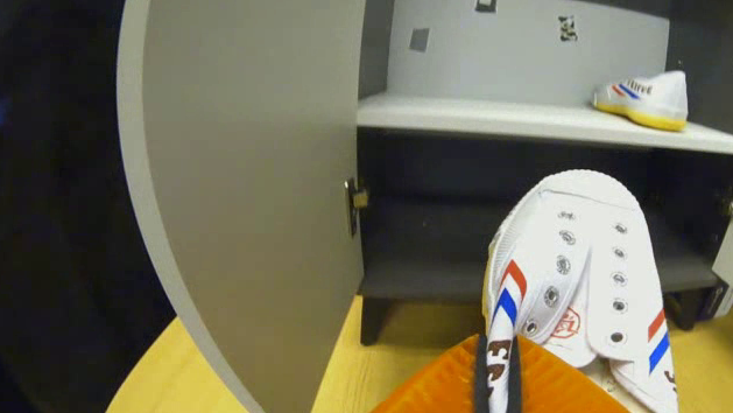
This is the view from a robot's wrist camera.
viewer distance to the open shoe cabinet at pixel column 556, row 18: 45 cm
the point at column 255, row 349 camera range: 18 cm
the open shoe cabinet at pixel column 556, row 18 to the point at column 400, row 105 straight line: 33 cm
the point at column 410, row 146 / the point at column 709, row 166 distance: 45 cm
the point at column 709, row 166 z distance from camera: 33 cm
which farther the point at column 611, row 134 vs the point at column 410, row 146: The point at column 410, row 146
